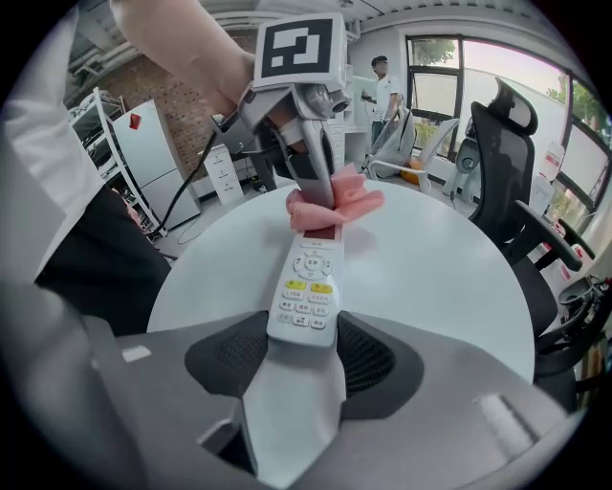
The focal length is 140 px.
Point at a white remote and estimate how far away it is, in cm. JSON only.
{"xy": [304, 308], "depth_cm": 9.5}
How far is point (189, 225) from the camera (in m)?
1.506
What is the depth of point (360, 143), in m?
2.340
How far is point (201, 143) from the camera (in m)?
1.514
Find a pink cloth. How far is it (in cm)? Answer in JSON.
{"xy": [354, 201], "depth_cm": 15.6}
